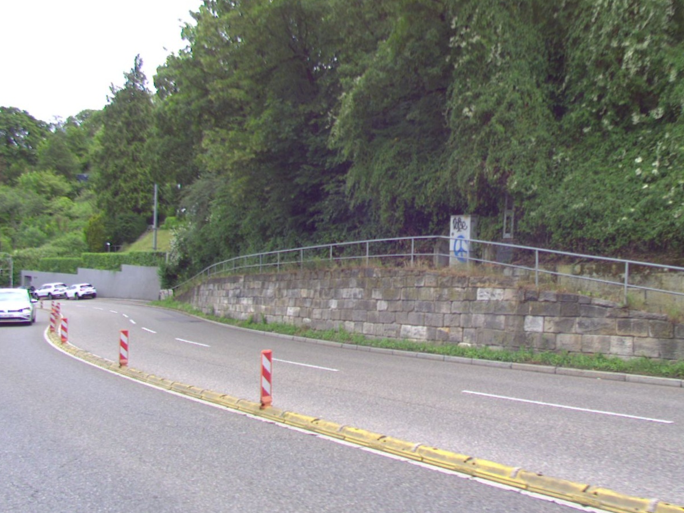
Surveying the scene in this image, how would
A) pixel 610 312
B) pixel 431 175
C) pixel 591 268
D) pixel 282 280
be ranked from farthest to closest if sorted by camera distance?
pixel 282 280 → pixel 431 175 → pixel 591 268 → pixel 610 312

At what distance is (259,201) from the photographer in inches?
1063

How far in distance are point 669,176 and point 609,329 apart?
391 cm

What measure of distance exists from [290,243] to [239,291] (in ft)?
9.76

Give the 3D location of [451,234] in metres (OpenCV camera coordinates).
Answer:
(3.09, -0.59, 15.91)

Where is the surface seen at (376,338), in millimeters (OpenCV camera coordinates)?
(952, 2167, 15551)

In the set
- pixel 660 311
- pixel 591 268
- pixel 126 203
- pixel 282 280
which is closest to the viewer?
pixel 660 311

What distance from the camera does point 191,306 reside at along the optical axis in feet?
115

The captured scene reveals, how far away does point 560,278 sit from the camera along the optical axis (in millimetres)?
12852

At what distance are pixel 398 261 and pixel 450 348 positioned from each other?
5.06m

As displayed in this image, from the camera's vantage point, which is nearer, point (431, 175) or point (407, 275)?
point (407, 275)

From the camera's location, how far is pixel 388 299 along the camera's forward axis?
50.0 ft

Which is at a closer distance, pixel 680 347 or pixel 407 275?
pixel 680 347

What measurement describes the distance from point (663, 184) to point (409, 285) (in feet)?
20.6

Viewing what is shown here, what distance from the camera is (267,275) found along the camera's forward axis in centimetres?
2186

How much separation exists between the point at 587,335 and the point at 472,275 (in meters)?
3.24

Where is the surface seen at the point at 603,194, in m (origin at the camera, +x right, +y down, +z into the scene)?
(5.82, -1.36, 12.30)

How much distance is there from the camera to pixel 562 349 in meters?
11.0

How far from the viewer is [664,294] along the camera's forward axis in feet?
36.0

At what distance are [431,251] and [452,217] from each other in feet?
4.65

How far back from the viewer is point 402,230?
695 inches

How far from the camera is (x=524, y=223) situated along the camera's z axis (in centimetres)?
1369
